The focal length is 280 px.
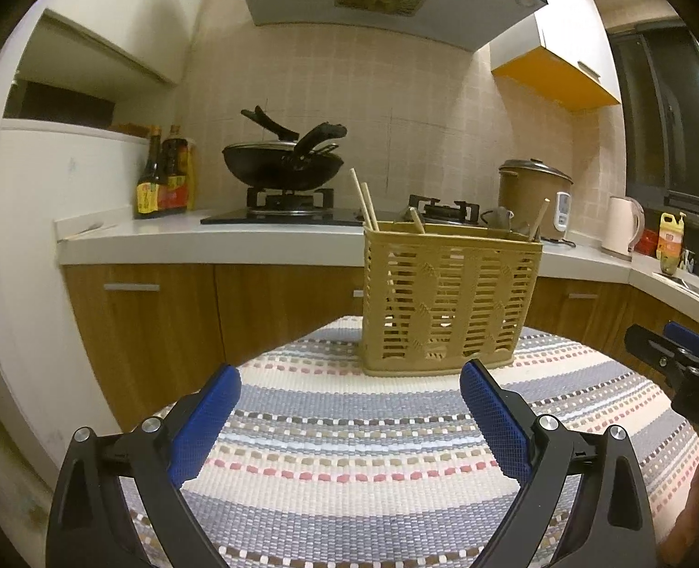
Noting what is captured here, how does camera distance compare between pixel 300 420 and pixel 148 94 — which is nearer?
pixel 300 420

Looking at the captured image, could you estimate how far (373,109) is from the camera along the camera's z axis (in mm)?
860

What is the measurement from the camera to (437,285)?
0.795 ft

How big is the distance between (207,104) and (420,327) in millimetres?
1039

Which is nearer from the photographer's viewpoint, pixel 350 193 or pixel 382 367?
pixel 382 367

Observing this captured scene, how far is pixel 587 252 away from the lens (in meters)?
0.605

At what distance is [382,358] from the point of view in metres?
0.271

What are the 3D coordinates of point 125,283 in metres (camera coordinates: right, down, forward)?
(-0.404, -0.002, 0.392)

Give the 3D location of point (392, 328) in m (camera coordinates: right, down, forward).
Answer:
(0.040, 0.041, 0.259)

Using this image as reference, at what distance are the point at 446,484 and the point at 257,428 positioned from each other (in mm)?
151

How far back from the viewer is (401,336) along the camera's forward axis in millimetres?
261

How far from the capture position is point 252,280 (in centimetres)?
42.4

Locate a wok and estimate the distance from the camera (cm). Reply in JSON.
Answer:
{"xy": [283, 167], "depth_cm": 55.0}

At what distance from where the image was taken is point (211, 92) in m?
0.760

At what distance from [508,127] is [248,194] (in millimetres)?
1046

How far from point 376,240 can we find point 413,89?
37.00 inches

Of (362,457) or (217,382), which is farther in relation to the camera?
(362,457)

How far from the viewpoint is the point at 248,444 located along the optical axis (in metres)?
0.182

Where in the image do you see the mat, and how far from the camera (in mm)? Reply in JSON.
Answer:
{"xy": [352, 424], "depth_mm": 212}
